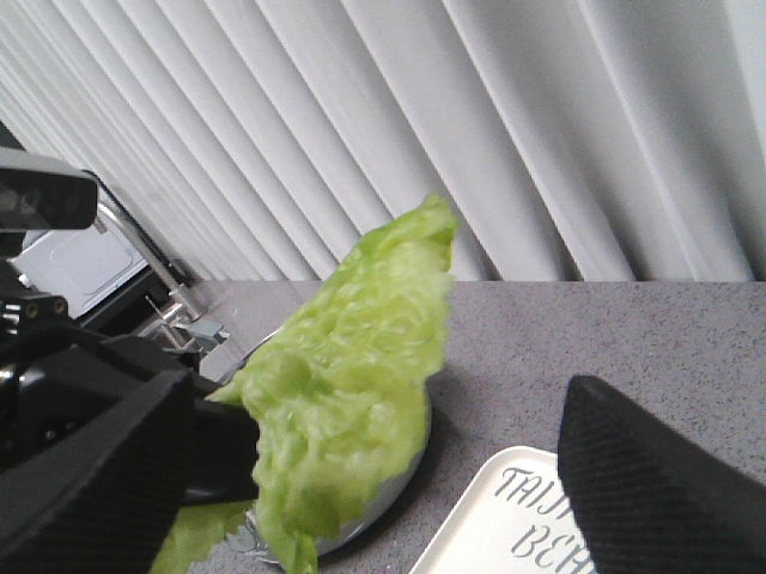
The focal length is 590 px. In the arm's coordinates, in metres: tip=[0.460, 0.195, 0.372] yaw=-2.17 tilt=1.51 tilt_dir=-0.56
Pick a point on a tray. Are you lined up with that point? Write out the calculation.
Tray: pixel (511, 525)
Going straight down, the gripper lands: below the image
Error right in the image ≈ -0.077 m
Error up in the image ≈ 0.244 m
Image right, in the arm's axes = (cos(yaw), sin(yaw)) = (cos(-2.17), sin(-2.17)) = (-0.564, -0.826)
Image up, in the arm's axes = (-sin(yaw), cos(yaw)) = (0.826, -0.564)
Move = error right × image right + error up × image up = -0.077 × (-0.564, -0.826) + 0.244 × (0.826, -0.564) = (0.245, -0.074) m
New position = tip + move = (0.460, 0.195) + (0.245, -0.074) = (0.705, 0.121) m
Length of the move = √(0.245² + (-0.074)²) = 0.256 m
Lined up (within 0.02 m)? 0.256 ≥ 0.02, so no
